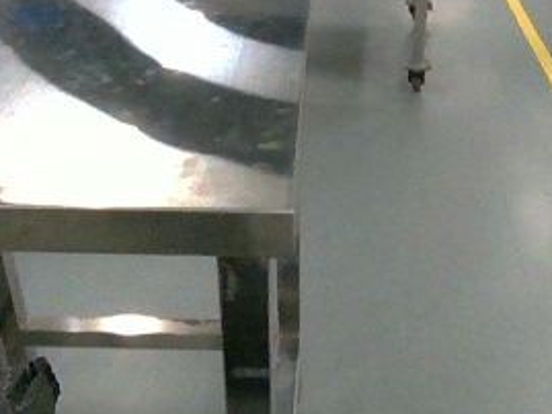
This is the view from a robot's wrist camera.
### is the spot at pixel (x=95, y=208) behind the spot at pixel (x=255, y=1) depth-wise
No

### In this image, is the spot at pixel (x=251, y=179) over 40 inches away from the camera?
No

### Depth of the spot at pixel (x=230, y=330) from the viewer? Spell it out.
Twenty-four inches

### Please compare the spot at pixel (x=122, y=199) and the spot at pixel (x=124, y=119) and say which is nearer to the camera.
The spot at pixel (x=122, y=199)

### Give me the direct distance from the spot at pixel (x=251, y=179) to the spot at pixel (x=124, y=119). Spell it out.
Six inches

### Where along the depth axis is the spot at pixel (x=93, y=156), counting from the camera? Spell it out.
Twenty-five inches

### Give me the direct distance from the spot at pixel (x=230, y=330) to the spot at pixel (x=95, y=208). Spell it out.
Five inches

